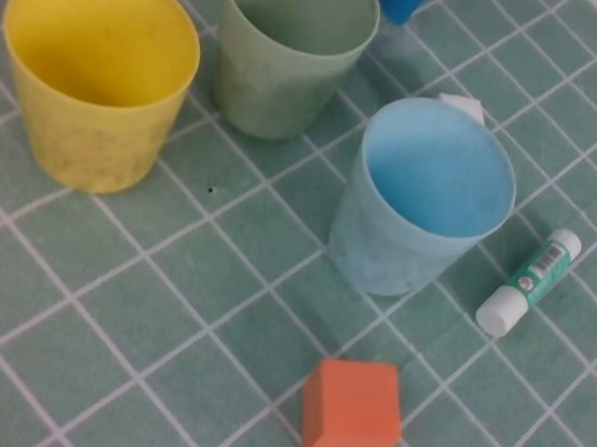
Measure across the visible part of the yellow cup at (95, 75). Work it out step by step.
True span ≈ 7.8 cm
Endpoints: (17, 94), (200, 52)
Span in the image = √((200 − 17)² + (94 − 52)²) = 188 px
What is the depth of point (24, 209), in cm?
37.8
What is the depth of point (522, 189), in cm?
49.5
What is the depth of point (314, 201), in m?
0.44
